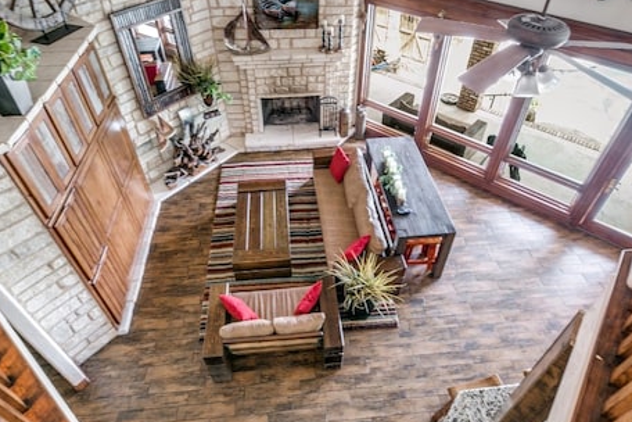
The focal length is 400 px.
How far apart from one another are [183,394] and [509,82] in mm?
7507

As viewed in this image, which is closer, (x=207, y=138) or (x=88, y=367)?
(x=88, y=367)

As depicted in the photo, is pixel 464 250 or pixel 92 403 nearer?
pixel 92 403

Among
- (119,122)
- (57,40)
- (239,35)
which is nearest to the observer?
(57,40)

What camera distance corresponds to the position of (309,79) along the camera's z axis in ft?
19.6

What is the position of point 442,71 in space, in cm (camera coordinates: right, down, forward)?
(169, -186, 526)

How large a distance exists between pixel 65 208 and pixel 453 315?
12.3 ft

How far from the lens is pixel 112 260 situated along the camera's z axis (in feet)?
13.3

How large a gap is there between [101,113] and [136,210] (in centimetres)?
123

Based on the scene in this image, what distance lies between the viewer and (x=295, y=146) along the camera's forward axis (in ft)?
20.5

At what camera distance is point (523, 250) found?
4.86 m

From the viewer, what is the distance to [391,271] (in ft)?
13.6

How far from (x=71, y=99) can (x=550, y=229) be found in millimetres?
5483

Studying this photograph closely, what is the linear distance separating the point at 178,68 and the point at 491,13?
3.88m

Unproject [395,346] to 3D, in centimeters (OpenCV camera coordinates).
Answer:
(79, 133, 403)

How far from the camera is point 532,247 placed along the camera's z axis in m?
4.90

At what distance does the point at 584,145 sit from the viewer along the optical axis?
650cm

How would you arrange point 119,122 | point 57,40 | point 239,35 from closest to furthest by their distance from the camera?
point 57,40, point 119,122, point 239,35

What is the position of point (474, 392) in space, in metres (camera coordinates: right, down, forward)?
(1.15, 1.30, 2.95)

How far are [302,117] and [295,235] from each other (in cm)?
245

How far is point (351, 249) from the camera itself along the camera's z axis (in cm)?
400

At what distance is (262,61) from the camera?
18.3 ft

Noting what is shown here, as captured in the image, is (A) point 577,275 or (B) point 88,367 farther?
(A) point 577,275
